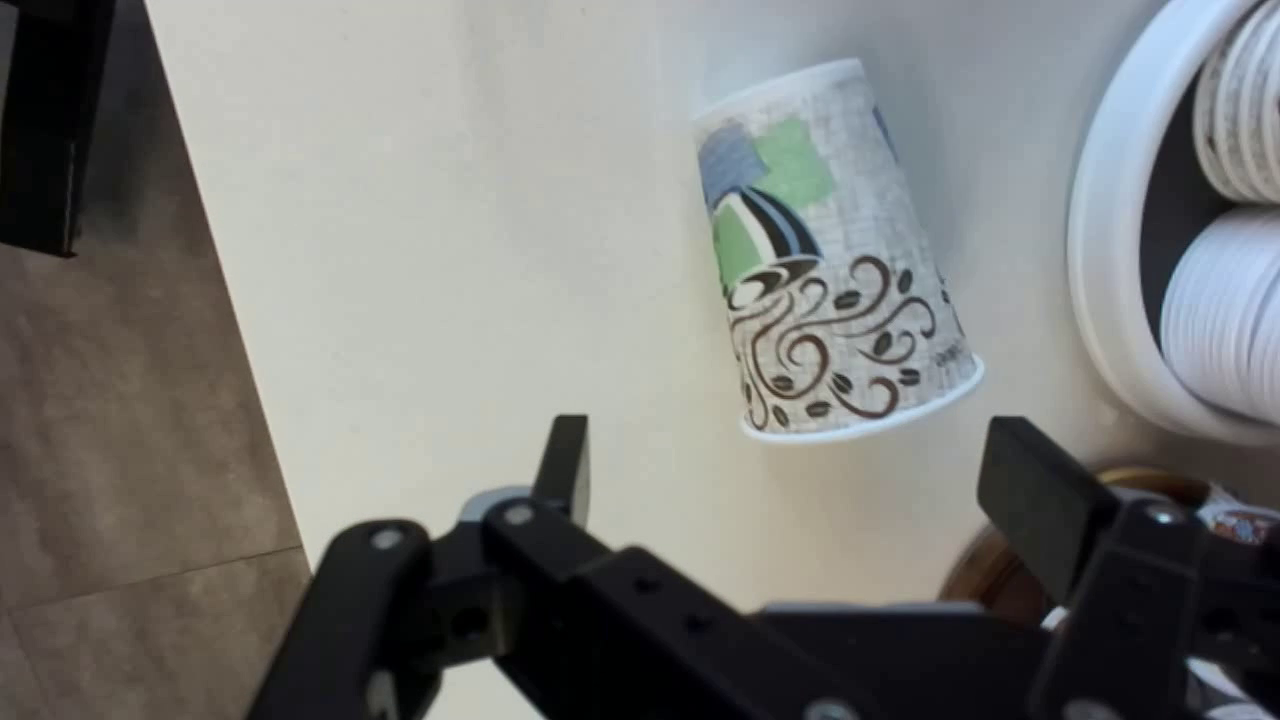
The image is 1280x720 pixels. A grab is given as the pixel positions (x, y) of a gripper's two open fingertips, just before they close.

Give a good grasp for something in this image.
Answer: [[692, 290], [926, 205]]

